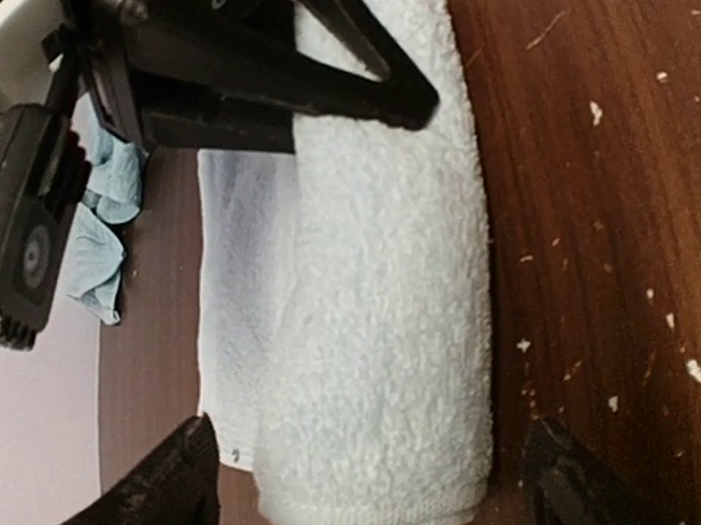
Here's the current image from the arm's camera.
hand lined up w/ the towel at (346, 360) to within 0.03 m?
yes

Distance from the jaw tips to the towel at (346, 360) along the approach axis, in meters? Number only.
0.014

